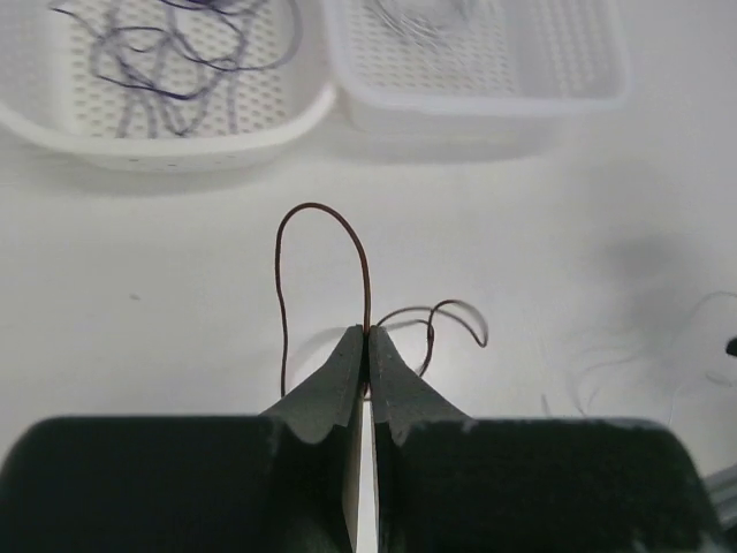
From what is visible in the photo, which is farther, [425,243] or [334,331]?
[425,243]

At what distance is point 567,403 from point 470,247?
17.0cm

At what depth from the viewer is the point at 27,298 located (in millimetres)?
336

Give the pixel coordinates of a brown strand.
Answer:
(350, 229)

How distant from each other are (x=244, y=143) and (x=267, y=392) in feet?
0.617

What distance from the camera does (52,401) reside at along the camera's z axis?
325 mm

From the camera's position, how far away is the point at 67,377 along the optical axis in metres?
0.331

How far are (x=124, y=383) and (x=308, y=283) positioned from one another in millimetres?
157

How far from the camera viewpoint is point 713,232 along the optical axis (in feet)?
1.611

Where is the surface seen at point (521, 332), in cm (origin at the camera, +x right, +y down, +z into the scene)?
(15.4, 4.0, 41.3)

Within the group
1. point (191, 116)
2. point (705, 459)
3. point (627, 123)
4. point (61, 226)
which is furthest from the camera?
point (627, 123)

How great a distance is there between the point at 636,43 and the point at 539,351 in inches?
16.46

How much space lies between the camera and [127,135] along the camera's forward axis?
1.217 feet

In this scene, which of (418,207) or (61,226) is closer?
(61,226)

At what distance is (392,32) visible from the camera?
449 mm

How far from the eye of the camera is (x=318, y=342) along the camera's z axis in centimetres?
37.3

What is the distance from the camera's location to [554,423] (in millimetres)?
32

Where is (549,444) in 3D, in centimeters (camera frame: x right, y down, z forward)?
(1.3, 1.1, 3.1)
